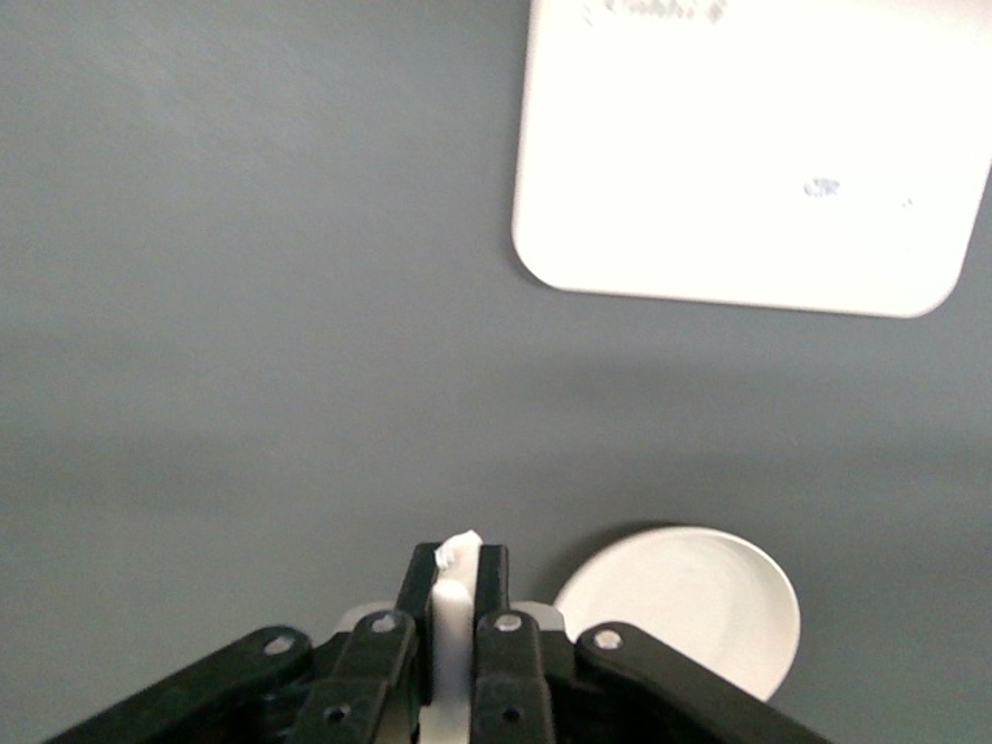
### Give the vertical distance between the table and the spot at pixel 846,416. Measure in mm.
0 millimeters

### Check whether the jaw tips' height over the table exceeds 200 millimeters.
Yes

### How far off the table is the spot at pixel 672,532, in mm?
16 millimeters

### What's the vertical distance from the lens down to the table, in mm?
401 millimeters

